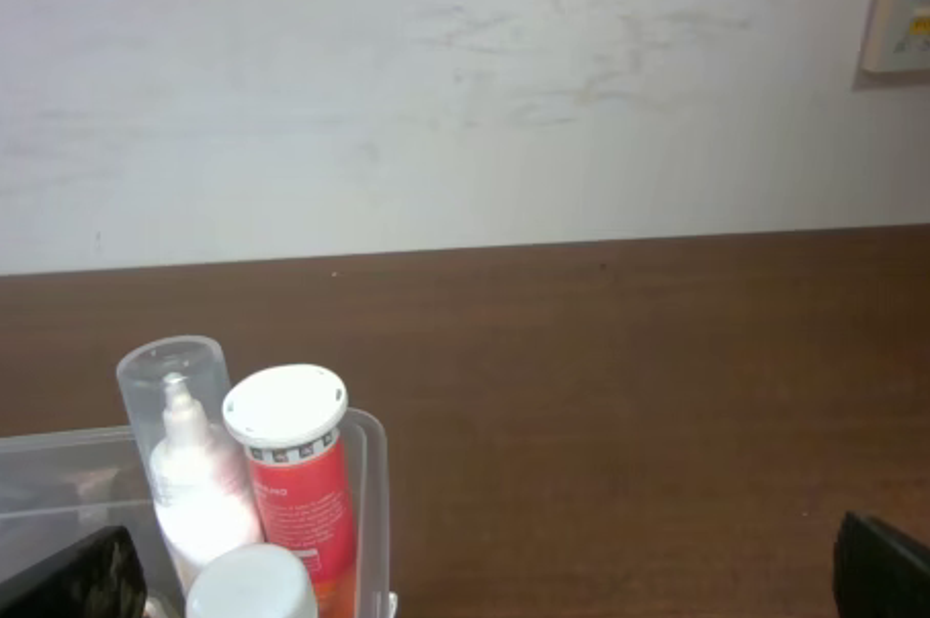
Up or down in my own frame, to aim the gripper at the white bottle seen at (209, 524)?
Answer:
The gripper should go down.
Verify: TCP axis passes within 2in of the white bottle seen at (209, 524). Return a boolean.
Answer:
False
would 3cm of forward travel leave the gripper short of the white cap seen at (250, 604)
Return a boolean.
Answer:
True
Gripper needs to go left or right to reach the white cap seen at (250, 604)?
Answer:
Left, judging by the image.
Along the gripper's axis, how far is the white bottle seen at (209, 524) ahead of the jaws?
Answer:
About 8.3cm, forward only.
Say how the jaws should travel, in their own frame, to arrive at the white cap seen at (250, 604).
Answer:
Shift 5.0cm left, 5.7cm down and 4.3cm forward.
